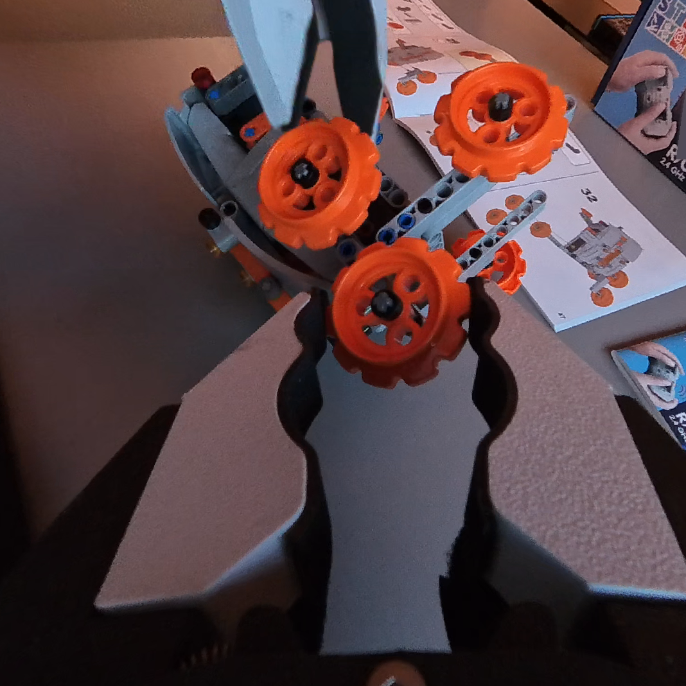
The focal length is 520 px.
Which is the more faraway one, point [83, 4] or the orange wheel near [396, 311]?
It's point [83, 4].

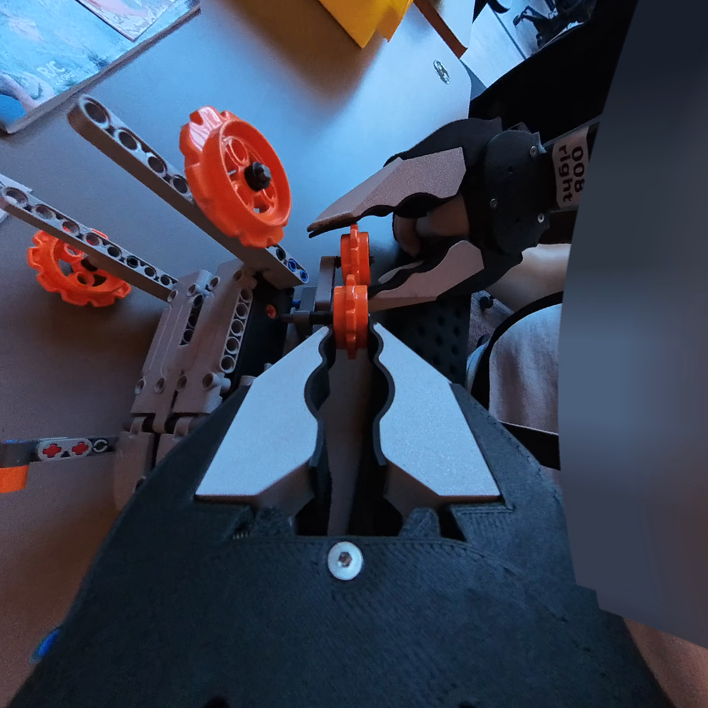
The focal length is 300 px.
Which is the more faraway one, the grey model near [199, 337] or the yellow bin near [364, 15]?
It's the yellow bin.

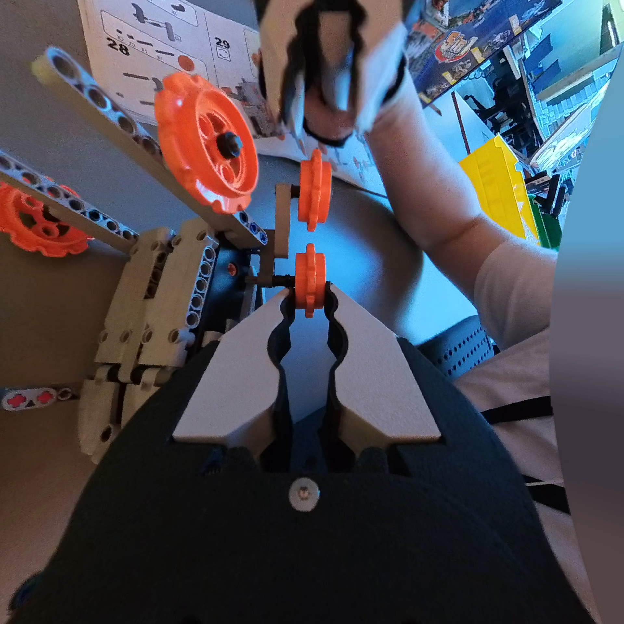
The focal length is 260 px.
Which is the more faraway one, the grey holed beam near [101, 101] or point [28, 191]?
It's point [28, 191].

